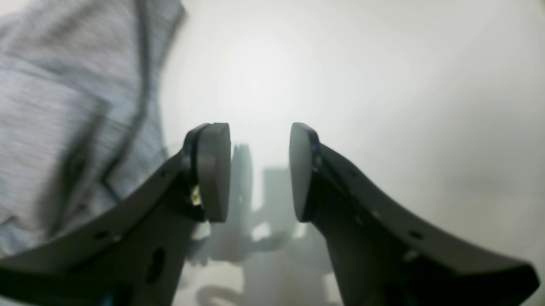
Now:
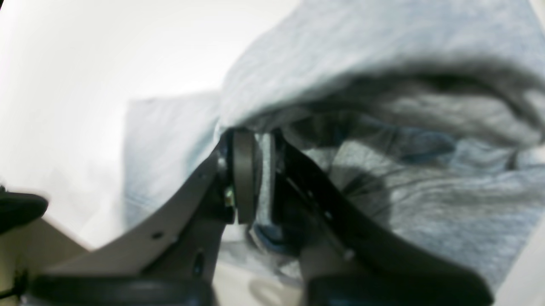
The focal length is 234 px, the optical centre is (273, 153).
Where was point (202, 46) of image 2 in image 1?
out of view
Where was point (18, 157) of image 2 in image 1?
out of view
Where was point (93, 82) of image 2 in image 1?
out of view
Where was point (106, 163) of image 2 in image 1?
out of view
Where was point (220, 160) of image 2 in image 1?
on the gripper
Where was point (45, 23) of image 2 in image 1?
out of view
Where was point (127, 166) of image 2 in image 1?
out of view
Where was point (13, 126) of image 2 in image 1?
out of view
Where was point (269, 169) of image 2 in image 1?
moved
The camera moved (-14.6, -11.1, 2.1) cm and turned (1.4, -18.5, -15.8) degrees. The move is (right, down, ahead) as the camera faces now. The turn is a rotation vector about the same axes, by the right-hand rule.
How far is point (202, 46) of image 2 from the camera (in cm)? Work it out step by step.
Match in image 1: out of view, so can't triangulate
Depth by eye ≈ 22.8 cm
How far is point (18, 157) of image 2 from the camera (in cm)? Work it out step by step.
Match in image 1: out of view, so can't triangulate
Depth by eye ≈ 36.2 cm
